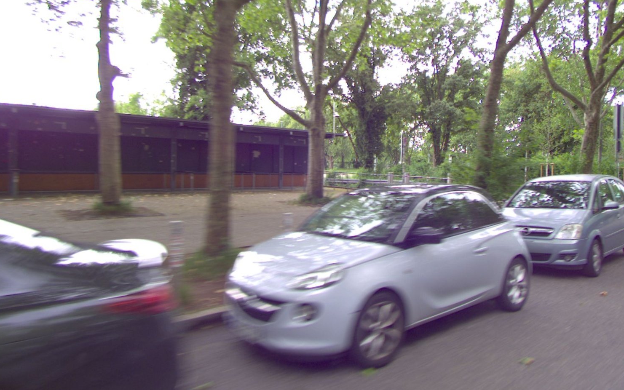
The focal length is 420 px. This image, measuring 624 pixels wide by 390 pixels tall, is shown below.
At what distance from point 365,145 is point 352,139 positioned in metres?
1.79

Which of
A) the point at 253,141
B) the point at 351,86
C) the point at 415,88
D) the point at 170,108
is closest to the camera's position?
the point at 253,141

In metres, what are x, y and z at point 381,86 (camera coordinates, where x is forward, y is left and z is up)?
(35.26, -6.00, 8.93)

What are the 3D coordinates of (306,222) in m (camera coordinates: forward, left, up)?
(4.88, 0.07, -0.30)

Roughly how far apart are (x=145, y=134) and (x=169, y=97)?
11142 millimetres

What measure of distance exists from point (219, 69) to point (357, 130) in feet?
111

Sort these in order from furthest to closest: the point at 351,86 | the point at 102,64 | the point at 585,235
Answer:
the point at 351,86 > the point at 102,64 > the point at 585,235

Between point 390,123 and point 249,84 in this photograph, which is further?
point 390,123

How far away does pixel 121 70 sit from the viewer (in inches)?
448

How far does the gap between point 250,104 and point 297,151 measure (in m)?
7.96

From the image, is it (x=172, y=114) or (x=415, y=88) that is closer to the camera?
(x=172, y=114)

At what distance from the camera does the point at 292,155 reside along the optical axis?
83.6 ft

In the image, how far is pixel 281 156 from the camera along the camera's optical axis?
23.3m

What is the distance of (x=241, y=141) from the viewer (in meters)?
21.7

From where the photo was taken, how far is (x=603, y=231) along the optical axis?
646 cm

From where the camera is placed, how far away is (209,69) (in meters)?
5.80

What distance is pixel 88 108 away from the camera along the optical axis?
73.8 metres

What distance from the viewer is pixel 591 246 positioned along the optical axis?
6262mm

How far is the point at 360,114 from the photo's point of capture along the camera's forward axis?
37.1 metres

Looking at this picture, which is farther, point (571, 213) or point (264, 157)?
point (264, 157)

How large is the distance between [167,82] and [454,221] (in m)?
30.9

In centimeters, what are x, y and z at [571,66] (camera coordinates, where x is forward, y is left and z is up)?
(3219, -2071, 983)

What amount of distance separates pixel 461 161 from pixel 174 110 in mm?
25991
